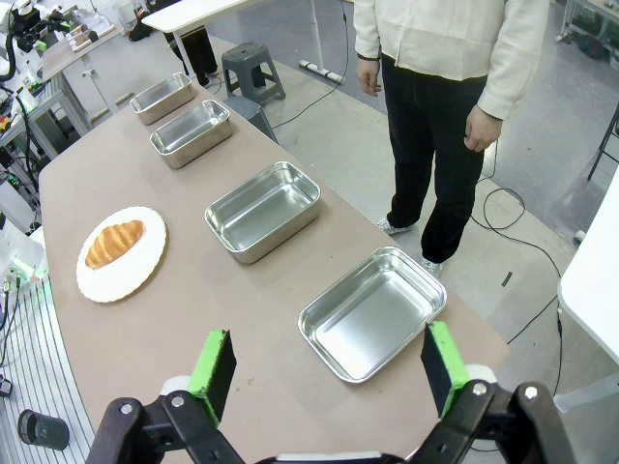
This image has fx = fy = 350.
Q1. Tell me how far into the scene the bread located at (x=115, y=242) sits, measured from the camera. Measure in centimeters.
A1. Roughly 61.5 centimeters

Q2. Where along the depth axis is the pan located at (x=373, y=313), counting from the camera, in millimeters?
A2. Roughly 496 millimeters

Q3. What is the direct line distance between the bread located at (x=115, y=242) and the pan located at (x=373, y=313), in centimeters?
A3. Roughly 50.1 centimeters

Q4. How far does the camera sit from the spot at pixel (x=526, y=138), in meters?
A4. Roughly 1.858 meters

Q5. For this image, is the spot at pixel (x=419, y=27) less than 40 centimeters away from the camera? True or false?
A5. False

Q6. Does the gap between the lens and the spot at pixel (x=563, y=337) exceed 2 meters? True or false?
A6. False

